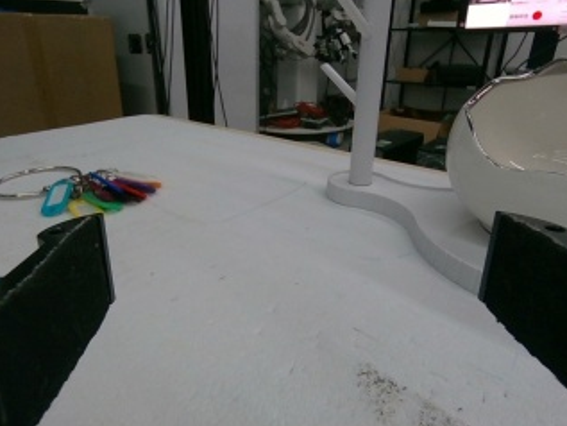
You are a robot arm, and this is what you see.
**Depth estimate for the bowl at x=555, y=149, please. Measure in cm.**
28.4cm.

**Work out whether the spot at x=122, y=383 or the spot at x=499, y=249 is the more distant one.**
That's the spot at x=122, y=383.

**Quick check: how far is the bowl at x=555, y=149 from the spot at x=122, y=383? Measure in cm.**
Close to 30.8cm.

**Which is closest to the camera between the spot at x=524, y=312 and the spot at x=135, y=99?**
The spot at x=524, y=312, it seems.

**Figure out the depth difference between the spot at x=439, y=240 and the closer spot at x=498, y=258
Measure in cm.**
16.2cm behind.

**What's the z-distance of the spot at x=263, y=76 from the camera? Measure in cm.**
301.4cm or so.

